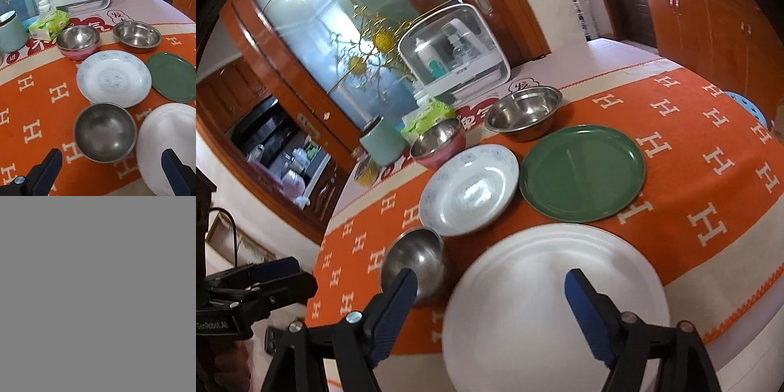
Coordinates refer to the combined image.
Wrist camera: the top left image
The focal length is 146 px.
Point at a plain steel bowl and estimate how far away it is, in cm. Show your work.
Position in the image: (105, 132)
Edges: (74, 132), (137, 132)
Size in pixels = 137 - 74 = 63 px
Physical size ≈ 11.2 cm
Depth = focal length × physical size / size in pixels = 146 × 11.2 / 63 = 26.0 cm
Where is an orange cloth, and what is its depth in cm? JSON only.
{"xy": [21, 103], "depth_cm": 32.9}
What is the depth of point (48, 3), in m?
0.431
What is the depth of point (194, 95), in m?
0.346
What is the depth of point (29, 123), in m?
0.307
